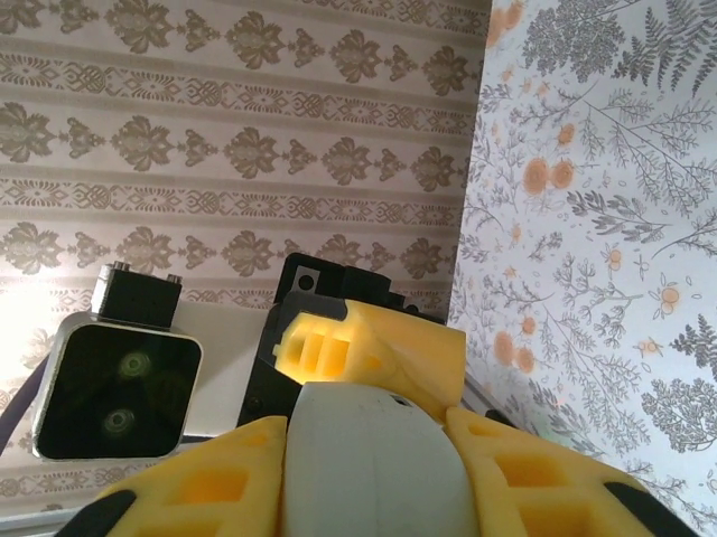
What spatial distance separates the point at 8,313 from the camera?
0.565 m

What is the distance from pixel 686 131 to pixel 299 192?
0.453m

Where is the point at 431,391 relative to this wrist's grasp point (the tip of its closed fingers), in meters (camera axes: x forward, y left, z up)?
(0.011, -0.016, 0.006)

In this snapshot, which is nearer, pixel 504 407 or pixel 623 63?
pixel 623 63

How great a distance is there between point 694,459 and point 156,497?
0.375 meters

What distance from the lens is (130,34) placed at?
0.522 m

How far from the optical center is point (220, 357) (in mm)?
164

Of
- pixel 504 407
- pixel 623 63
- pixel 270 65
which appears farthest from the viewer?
pixel 270 65

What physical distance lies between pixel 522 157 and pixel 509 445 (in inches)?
18.73

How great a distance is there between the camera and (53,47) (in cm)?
50.5

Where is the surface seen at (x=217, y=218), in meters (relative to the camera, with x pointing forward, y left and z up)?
(0.608, 0.200, 0.069)

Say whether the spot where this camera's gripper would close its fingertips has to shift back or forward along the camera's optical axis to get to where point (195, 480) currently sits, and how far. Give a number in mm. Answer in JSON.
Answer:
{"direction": "back", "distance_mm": 21}

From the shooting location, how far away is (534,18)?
18.70 inches

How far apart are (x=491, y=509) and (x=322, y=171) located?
23.58 inches

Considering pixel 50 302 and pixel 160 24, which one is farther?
pixel 50 302

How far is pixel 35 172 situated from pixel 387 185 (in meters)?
0.459

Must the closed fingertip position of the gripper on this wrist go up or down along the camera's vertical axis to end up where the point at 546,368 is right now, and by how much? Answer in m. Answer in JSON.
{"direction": "down", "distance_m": 0.069}

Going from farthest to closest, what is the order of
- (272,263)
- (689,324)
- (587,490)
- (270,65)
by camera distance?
(272,263)
(270,65)
(689,324)
(587,490)

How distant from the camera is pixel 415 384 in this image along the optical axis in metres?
0.104

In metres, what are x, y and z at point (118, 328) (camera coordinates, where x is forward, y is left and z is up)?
(0.133, 0.074, -0.018)

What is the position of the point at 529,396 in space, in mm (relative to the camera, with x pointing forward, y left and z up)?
(479, -184, -141)

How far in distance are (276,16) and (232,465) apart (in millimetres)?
614

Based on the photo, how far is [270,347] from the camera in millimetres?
143

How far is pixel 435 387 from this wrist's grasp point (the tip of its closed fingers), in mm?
21

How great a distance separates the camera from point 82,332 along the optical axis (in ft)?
0.415

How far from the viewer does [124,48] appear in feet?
1.721

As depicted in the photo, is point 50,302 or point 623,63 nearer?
point 623,63
